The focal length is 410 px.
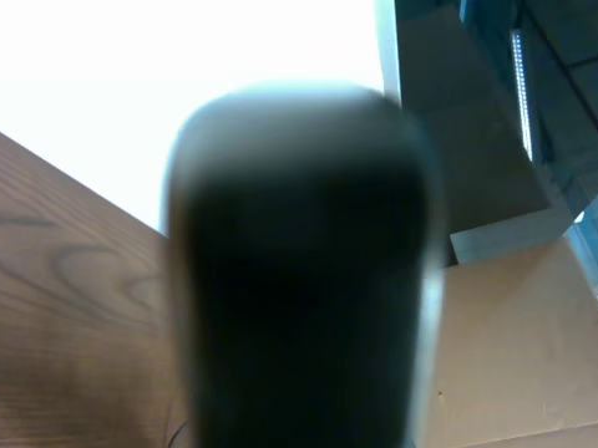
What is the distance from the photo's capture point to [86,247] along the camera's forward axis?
456 millimetres

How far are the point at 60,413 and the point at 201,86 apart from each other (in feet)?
1.056

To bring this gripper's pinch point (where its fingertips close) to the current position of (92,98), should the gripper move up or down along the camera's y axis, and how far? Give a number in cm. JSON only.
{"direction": "up", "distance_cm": 14.6}

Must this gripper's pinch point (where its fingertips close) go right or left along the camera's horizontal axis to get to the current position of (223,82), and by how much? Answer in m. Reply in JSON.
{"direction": "left", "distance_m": 0.072}

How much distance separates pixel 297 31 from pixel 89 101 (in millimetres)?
195

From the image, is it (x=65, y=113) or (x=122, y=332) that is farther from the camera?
(x=122, y=332)

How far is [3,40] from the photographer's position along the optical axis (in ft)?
0.986

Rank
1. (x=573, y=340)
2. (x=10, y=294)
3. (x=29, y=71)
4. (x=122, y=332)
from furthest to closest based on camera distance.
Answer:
1. (x=573, y=340)
2. (x=122, y=332)
3. (x=10, y=294)
4. (x=29, y=71)

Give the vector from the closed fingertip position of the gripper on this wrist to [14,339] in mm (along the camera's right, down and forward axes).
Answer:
(-240, 62, 247)

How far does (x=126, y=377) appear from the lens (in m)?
0.463

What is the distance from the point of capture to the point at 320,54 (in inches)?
14.63

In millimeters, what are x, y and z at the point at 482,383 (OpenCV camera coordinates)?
(426, 371, 919)

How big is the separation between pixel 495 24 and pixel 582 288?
844 millimetres

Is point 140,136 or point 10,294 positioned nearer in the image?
point 10,294

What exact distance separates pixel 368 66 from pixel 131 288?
0.386 m

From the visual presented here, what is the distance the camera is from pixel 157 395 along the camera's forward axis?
0.511 metres

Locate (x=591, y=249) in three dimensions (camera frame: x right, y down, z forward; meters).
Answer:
(2.099, 0.183, 2.819)

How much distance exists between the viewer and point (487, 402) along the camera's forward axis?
0.900 metres

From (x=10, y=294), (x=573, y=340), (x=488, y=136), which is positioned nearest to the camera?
(x=10, y=294)

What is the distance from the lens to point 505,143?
3.604 feet

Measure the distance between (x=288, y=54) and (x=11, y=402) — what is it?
0.370 meters

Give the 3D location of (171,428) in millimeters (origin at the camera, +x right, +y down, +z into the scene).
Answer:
(-163, 262, 518)

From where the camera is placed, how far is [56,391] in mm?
369

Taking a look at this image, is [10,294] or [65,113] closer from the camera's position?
[10,294]

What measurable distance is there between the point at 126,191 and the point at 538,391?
3.057ft

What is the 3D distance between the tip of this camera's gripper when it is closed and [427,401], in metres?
0.974

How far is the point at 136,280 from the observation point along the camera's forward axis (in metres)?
0.531
